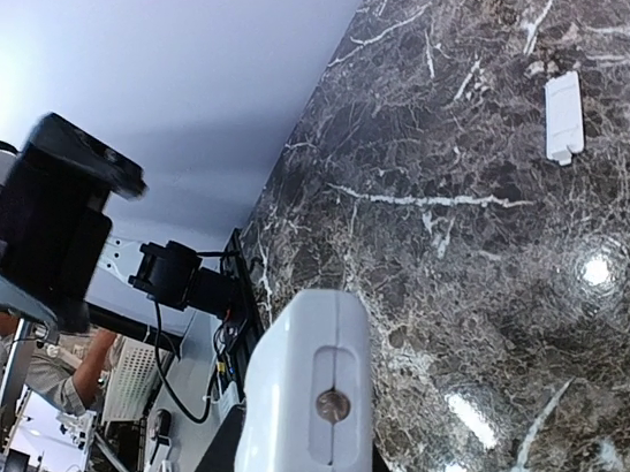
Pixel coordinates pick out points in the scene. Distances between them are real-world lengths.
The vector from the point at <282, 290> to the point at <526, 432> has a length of 329 mm.
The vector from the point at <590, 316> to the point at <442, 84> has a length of 236 mm.
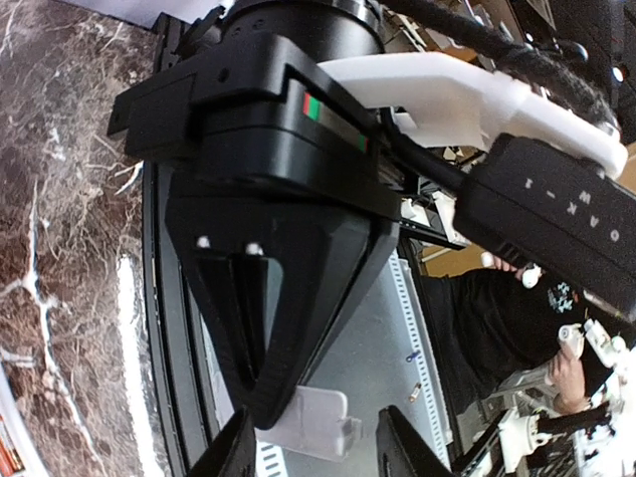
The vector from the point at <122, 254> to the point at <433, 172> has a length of 308 mm.
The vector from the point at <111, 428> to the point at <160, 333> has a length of 103 mm.
